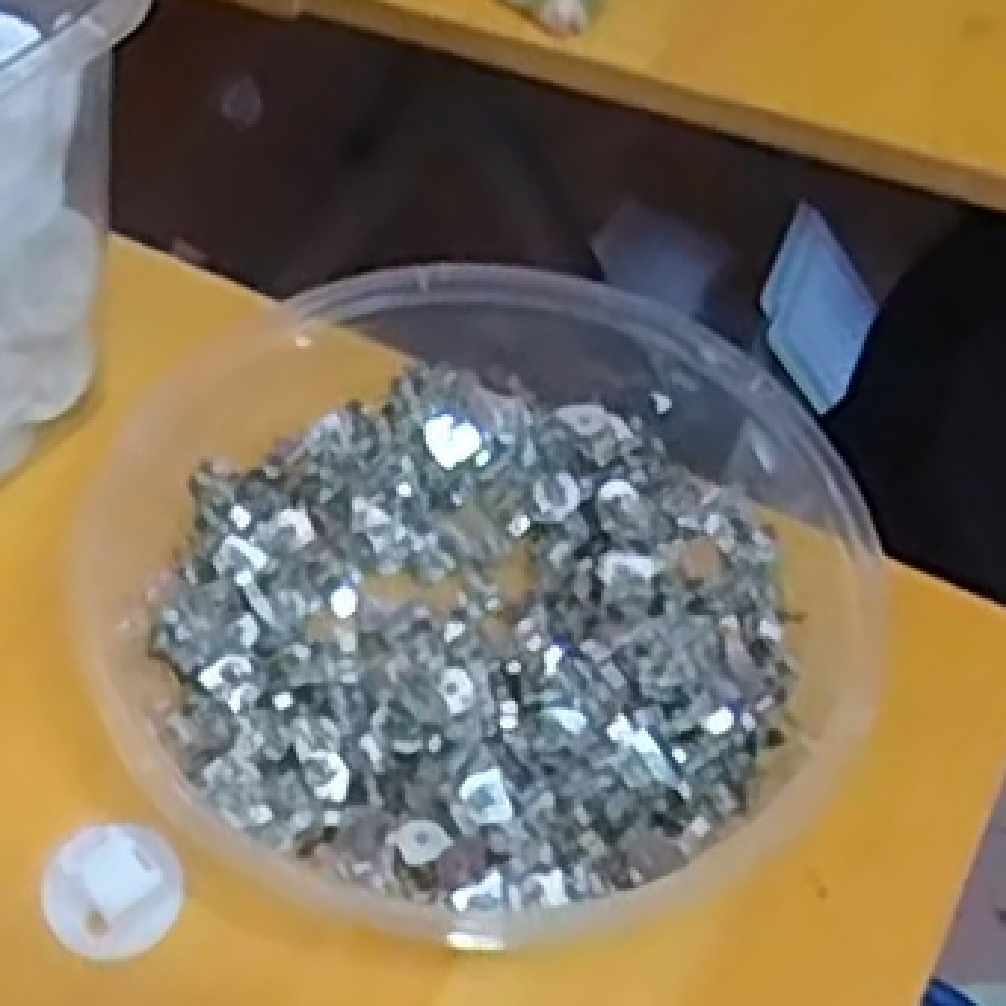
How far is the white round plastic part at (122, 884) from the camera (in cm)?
39.5
